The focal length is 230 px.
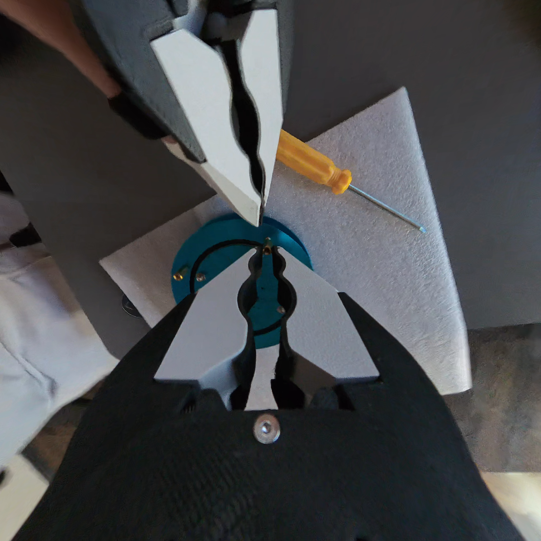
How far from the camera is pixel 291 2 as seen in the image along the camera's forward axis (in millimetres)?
102

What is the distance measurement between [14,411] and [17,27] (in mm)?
351

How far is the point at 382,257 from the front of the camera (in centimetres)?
19.2

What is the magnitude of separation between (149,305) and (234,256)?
0.118 m

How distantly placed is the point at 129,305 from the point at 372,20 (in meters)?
0.300

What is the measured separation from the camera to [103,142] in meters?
0.178

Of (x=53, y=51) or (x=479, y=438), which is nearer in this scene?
(x=53, y=51)

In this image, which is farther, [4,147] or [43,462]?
[43,462]

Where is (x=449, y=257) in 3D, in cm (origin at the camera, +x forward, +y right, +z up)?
(19.0, 15.0, 1.1)

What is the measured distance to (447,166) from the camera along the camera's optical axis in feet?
0.542

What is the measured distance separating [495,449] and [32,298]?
2.051 metres

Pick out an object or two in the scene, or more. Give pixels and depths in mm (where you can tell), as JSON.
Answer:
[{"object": "teal disc", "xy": [204, 251], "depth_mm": 177}, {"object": "brass standoff", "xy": [266, 248]}, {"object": "foam sheet", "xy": [380, 234], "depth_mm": 185}, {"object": "yellow-handled screwdriver", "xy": [316, 164], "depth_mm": 155}]

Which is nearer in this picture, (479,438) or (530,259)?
(530,259)

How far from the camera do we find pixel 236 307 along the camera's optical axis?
0.088 metres

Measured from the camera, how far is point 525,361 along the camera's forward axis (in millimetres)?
1026

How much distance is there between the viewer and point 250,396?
0.904 ft

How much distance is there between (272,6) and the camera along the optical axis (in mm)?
98

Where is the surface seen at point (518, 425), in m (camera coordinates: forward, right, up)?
(1.173, 1.283, -0.800)
